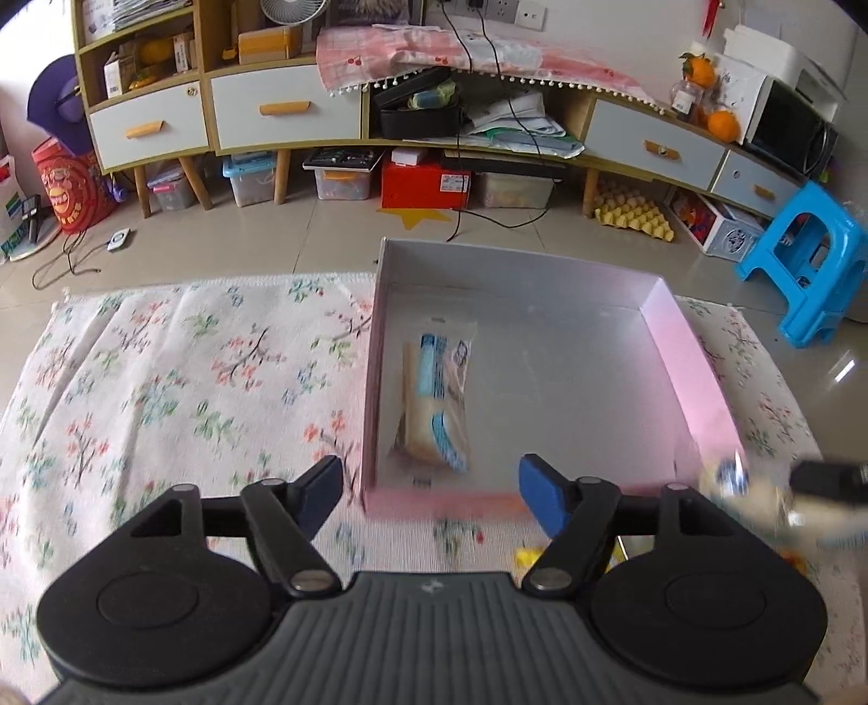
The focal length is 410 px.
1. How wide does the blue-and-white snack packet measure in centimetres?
3.6 centimeters.
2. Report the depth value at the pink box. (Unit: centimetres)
27.7 centimeters.
